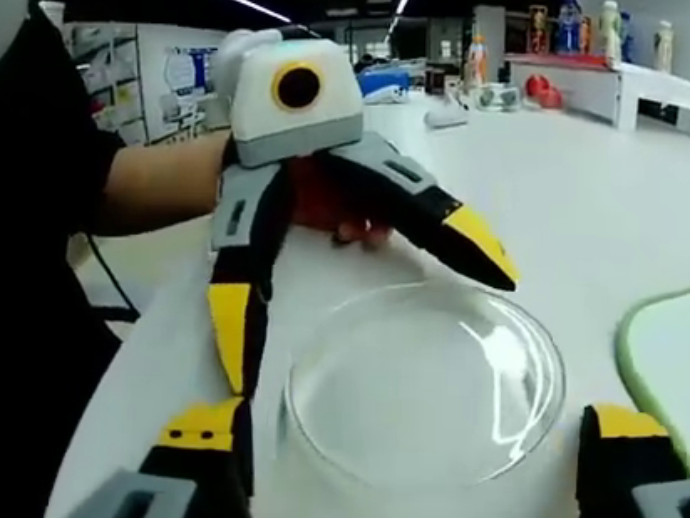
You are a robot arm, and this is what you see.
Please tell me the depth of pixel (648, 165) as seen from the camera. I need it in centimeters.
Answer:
Roughly 36.5 centimeters
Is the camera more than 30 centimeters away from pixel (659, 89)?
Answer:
Yes
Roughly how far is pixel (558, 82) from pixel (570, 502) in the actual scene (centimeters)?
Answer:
Roughly 111.8 centimeters
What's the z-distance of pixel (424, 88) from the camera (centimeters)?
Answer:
Roughly 126.0 centimeters
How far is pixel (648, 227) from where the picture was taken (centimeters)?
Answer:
Roughly 21.6 centimeters
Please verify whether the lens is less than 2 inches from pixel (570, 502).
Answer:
No
